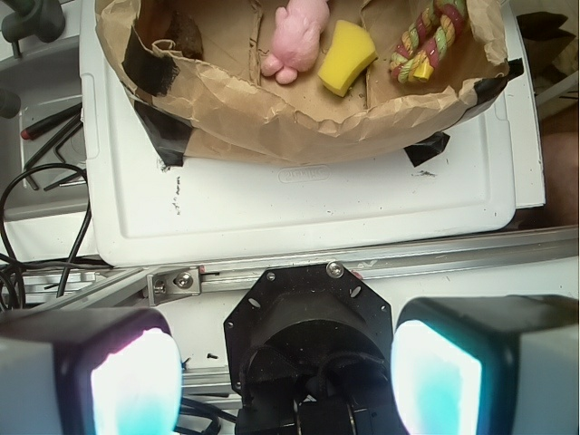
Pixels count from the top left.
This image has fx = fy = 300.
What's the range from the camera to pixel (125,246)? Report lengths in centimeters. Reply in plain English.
Around 27.6 cm.
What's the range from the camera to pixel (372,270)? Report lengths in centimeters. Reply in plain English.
Around 27.2 cm.
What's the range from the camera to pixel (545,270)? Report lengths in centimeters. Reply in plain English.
Around 27.1 cm.
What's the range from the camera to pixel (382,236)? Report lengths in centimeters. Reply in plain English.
Around 27.1 cm.
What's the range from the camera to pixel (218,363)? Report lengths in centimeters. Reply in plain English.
Around 27.6 cm.
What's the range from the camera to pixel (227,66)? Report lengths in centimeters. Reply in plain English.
Around 28.7 cm.
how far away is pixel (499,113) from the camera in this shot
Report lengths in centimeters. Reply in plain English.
27.5 cm from the camera.
